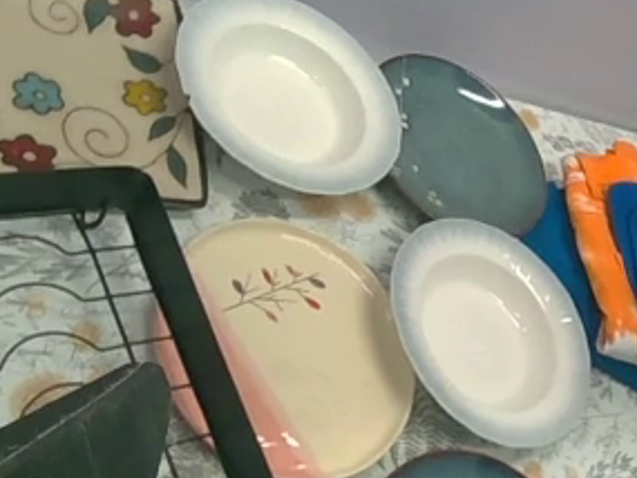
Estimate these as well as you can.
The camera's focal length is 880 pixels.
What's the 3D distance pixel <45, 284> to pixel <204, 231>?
12.9 centimetres.
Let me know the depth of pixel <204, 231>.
68.2 centimetres.
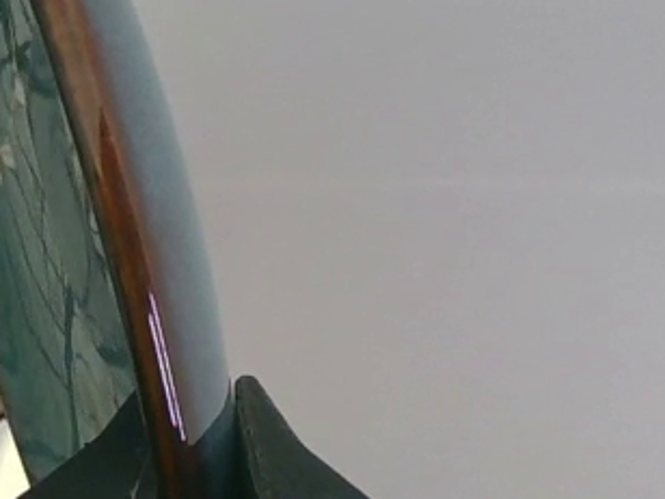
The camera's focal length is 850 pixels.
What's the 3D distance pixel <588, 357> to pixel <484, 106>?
20.3 centimetres.
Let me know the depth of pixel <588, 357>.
65.4 centimetres.
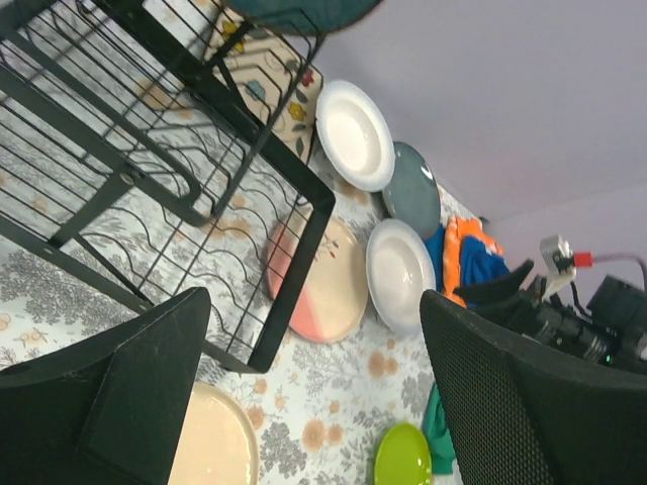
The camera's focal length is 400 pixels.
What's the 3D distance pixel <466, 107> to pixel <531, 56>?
14.3 centimetres.
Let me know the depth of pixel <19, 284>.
37.0 centimetres.
